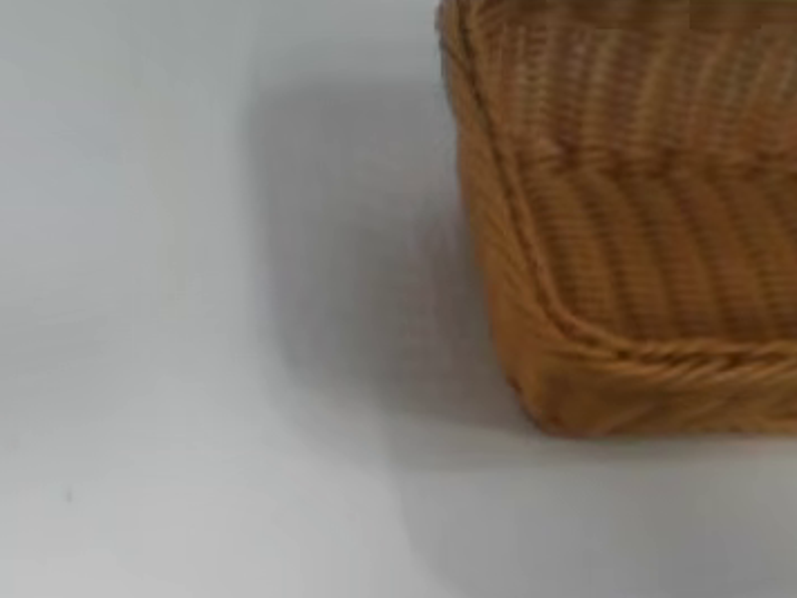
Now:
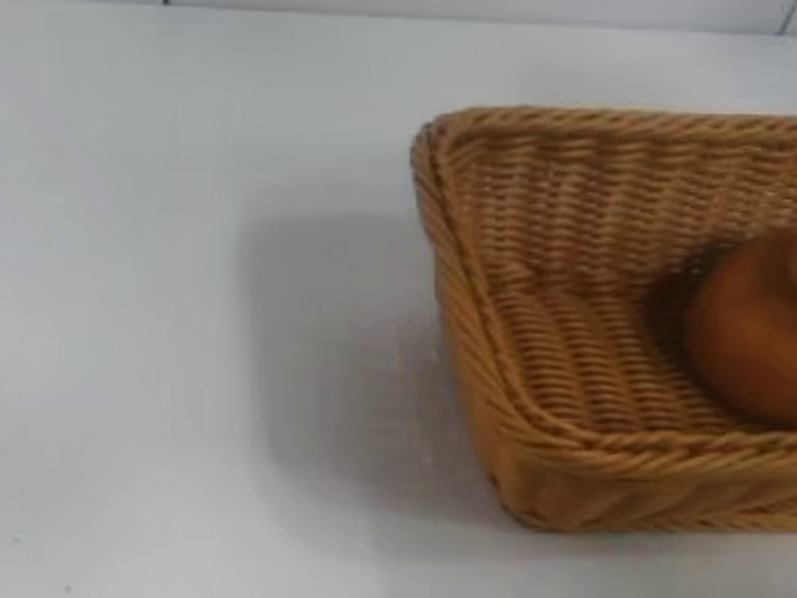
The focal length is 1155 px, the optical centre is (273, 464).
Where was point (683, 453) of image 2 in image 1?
[724, 363]
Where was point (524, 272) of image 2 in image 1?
[554, 149]
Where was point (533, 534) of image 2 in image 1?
[554, 438]
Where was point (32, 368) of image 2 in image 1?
[24, 256]
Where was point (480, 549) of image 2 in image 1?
[498, 455]
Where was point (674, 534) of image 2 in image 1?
[702, 437]
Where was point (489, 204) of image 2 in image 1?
[517, 76]
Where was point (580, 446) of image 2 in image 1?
[615, 357]
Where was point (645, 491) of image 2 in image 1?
[679, 401]
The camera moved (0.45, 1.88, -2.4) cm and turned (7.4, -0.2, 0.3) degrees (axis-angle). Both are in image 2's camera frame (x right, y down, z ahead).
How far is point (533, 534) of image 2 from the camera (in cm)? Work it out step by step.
Match in image 1: (554, 438)
Lens distortion: small
Without the rotation = (554, 438) rotated by (-7.4, 0.2, -0.3) degrees = (560, 586)
Parallax in y = 586 - 534 = 52 px
Pixels from centre = 586 - 464 = 122 px
Depth = (focal length × move down - pixels from centre × move ahead) / parallax = (1155 × 1.88 - 122 × (-2.4)) / 52 = (2171.4 - (-292.8)) / 52 = 2464.2 / 52 = 47.4 cm
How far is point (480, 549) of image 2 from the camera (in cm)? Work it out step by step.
Match in image 1: (498, 455)
Lens distortion: small
Without the rotation = (498, 455) rotated by (-7.4, 0.2, -0.3) degrees = (504, 604)
Parallax in y = 604 - 549 = 55 px
Pixels from centre = 604 - 464 = 140 px
Depth = (focal length × move down - pixels from centre × move ahead) / parallax = (1155 × 1.88 - 140 × (-2.4)) / 55 = (2171.4 - (-336)) / 55 = 2507.4 / 55 = 45.6 cm
